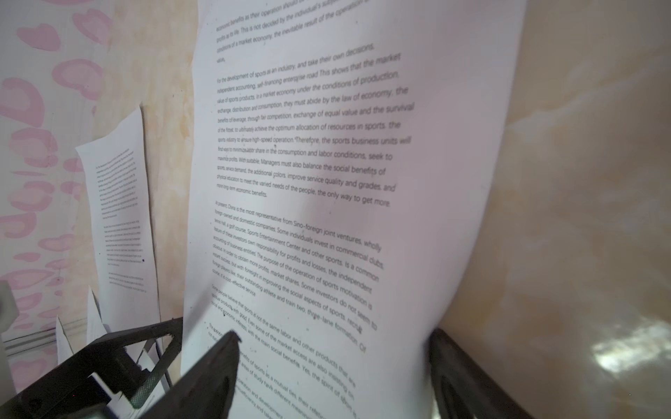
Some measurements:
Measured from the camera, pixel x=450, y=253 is 9.2 centimetres away.
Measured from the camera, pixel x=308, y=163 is 12.9 centimetres away.
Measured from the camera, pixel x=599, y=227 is 6.9 centimetres away.
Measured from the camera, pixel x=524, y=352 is 8.0 centimetres away.
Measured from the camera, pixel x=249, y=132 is 15.6 centimetres away.
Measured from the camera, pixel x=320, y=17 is 12.2 centimetres away.
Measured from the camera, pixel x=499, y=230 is 8.3 centimetres away.
